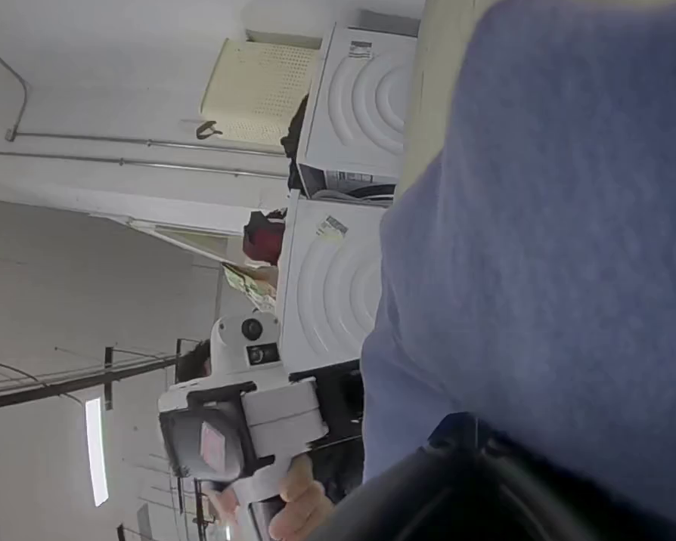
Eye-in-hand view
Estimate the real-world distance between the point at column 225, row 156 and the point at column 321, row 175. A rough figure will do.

Straight line: 114 cm.

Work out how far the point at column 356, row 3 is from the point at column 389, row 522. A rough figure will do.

About 173 cm apart.

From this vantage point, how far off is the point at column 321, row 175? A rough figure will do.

Somewhere near 142 cm.

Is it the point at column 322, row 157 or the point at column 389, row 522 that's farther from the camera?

My answer is the point at column 322, row 157.

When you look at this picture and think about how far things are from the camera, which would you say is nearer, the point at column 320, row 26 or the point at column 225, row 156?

That's the point at column 320, row 26.

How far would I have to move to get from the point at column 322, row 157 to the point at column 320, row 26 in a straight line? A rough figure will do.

Just about 71 cm.

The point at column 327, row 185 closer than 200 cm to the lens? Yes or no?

yes

